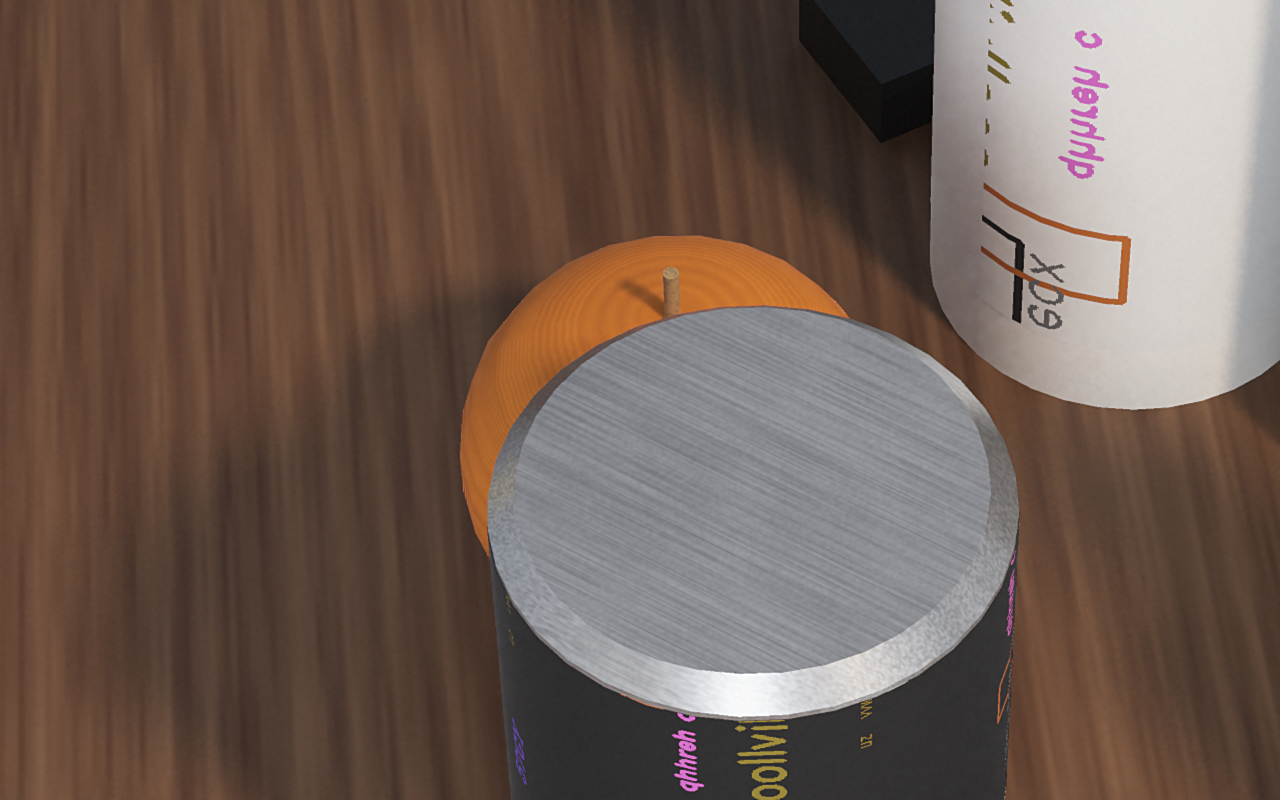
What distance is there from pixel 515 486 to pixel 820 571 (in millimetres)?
45

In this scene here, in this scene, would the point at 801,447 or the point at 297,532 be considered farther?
the point at 297,532

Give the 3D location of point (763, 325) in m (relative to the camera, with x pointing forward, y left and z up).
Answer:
(0.663, -0.018, 0.011)

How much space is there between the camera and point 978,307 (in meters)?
0.795

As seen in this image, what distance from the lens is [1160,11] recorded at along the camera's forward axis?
72.2cm

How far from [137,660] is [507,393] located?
8.4 cm

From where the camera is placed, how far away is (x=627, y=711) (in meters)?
0.629

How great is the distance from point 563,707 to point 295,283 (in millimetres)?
197

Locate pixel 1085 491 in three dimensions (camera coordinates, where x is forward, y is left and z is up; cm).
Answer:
(78.3, -7.5, -1.5)

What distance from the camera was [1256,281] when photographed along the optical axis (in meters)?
0.778

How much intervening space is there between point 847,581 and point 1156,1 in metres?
0.135

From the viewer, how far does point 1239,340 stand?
787 mm

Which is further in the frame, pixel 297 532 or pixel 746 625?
pixel 297 532

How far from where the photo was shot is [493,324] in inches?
31.96

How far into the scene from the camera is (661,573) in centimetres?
63.4

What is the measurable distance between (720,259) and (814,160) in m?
0.102

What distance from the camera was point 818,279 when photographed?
32.14 inches

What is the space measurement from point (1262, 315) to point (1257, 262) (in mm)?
15

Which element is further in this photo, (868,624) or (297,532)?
(297,532)

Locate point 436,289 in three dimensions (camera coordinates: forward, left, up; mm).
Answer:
(817, 36, 19)

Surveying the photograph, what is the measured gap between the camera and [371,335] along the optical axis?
31.93 inches
